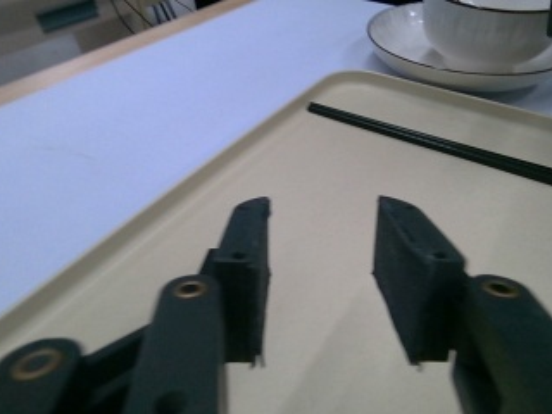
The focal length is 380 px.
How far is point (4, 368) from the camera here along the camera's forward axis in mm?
62

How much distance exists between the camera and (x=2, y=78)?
148.7 centimetres

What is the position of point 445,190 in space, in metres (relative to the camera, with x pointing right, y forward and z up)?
(0.104, 0.227, 0.010)

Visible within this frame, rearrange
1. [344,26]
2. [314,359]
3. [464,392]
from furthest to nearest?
[344,26] → [314,359] → [464,392]

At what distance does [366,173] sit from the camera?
242mm

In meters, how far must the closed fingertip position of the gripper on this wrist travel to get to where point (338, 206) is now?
0.112

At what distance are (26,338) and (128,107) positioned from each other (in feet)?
0.688

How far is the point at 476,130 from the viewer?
27.1 centimetres

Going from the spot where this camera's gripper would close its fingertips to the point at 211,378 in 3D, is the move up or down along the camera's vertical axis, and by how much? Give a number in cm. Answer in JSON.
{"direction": "down", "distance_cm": 1.8}

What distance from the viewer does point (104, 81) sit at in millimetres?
360

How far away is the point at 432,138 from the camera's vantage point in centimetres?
26.1

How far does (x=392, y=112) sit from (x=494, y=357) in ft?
0.849

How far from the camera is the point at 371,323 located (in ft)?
0.551

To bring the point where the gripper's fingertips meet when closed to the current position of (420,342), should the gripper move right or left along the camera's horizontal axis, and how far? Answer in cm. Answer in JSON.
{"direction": "right", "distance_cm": 1.9}

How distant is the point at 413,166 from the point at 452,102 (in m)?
0.087

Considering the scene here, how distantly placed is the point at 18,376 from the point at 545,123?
0.320 m

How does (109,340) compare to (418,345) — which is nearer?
(418,345)

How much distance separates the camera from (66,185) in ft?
0.822

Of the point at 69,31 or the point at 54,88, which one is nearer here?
the point at 54,88

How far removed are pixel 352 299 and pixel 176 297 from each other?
12.0cm

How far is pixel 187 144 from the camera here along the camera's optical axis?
0.916 feet

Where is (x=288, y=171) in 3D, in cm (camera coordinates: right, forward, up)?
(0.9, 24.8, 2.3)

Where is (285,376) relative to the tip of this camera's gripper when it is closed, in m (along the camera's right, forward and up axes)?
(-0.008, 0.040, -0.062)

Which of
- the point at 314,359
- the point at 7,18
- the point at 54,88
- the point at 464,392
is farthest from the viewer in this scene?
the point at 7,18

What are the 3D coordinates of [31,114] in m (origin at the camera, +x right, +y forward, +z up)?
(-0.207, 0.321, 0.079)

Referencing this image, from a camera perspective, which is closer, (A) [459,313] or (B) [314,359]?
(A) [459,313]

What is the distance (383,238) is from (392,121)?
203 millimetres
